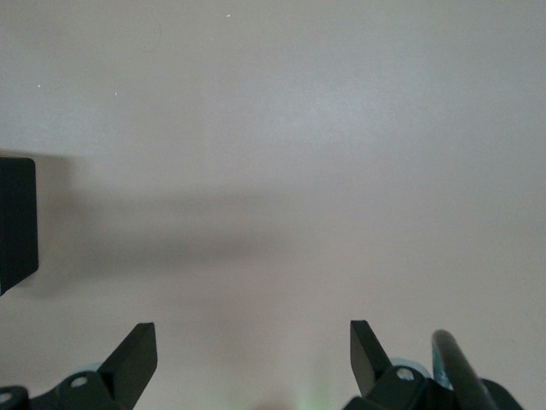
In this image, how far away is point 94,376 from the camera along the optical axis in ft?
0.339

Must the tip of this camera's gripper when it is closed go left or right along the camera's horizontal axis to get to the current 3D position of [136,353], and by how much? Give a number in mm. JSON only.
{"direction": "left", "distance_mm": 43}

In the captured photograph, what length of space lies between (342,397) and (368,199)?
16.79 inches

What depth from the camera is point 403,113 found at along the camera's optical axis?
23.14 inches

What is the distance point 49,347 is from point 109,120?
493 millimetres

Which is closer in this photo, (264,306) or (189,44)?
(189,44)

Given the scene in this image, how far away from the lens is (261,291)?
0.656 meters

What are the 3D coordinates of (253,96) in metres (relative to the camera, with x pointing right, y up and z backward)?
(-0.038, 0.195, -0.589)

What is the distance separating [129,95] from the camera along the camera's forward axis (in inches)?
23.36

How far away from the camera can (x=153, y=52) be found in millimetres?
579

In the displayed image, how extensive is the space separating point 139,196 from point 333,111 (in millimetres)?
394

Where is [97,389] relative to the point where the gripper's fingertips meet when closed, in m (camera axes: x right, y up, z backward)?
(-0.044, 0.004, 0.064)

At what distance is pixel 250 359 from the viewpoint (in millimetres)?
683

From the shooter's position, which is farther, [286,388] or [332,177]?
[286,388]

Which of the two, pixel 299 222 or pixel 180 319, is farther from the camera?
pixel 180 319

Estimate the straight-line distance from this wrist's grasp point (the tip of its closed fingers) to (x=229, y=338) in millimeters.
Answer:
560

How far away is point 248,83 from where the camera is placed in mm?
585

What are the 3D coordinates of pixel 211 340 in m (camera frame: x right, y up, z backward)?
(-0.132, -0.276, -0.677)

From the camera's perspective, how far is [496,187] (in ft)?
1.991

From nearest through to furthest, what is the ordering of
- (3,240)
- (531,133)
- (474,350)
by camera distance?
(3,240), (531,133), (474,350)

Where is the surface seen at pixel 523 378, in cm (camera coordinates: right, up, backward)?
(51.2, -35.5, -67.6)

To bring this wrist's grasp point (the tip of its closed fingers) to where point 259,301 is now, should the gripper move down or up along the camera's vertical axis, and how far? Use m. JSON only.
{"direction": "down", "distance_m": 0.131}

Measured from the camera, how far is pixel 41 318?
677mm

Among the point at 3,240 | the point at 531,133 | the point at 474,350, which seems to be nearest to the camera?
the point at 3,240

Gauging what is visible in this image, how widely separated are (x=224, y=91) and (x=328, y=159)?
0.727ft

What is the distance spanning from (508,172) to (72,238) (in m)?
0.839

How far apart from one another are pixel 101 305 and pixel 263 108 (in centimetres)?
50.8
